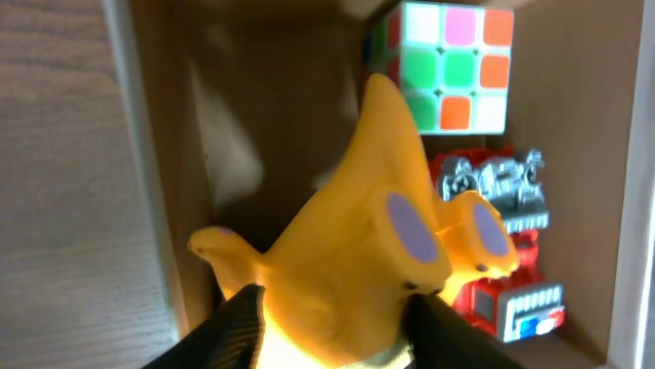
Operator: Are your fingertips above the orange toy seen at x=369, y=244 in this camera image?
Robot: No
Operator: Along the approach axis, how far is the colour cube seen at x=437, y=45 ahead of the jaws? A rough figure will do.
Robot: 9 centimetres
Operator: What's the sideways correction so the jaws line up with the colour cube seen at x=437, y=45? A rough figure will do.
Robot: 5 centimetres to the right
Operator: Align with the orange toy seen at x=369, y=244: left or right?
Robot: Right
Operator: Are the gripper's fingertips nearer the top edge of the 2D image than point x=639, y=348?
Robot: Yes
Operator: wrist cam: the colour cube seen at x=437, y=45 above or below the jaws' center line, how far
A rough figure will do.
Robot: 6 centimetres up
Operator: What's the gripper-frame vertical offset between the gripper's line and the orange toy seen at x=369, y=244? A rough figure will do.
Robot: 2 centimetres up
